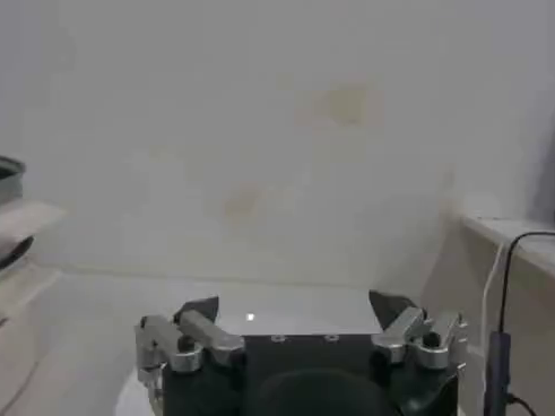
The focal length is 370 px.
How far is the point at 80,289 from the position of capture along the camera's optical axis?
0.569m

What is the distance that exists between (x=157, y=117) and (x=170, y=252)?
226 millimetres

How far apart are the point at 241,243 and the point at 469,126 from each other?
1.447 ft

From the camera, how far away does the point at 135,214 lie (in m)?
0.612

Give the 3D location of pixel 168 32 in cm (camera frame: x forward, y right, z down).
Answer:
(55.3, -16.3, -26.3)

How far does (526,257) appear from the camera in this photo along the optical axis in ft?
1.651

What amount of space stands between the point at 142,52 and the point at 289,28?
8.89 inches

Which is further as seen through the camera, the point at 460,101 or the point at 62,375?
the point at 460,101

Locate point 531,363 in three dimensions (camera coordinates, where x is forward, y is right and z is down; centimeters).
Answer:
(64.4, 45.4, 27.7)

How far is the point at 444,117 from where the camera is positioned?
621 mm

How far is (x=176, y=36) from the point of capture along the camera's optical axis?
55.5 centimetres

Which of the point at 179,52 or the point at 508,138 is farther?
the point at 508,138

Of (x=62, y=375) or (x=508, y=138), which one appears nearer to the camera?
(x=62, y=375)

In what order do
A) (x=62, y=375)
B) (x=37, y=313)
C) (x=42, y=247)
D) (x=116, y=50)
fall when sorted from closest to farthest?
(x=62, y=375), (x=37, y=313), (x=116, y=50), (x=42, y=247)

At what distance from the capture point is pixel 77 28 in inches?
21.20

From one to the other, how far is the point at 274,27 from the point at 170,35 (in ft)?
0.516

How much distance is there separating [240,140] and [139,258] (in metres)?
0.265

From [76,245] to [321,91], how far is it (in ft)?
1.576

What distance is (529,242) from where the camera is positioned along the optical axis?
525 millimetres

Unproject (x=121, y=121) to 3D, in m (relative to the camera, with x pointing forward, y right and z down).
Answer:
(0.575, -0.243, -0.134)

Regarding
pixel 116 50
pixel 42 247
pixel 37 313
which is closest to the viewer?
pixel 37 313

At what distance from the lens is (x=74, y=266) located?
2.045ft

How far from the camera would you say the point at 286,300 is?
0.597 m
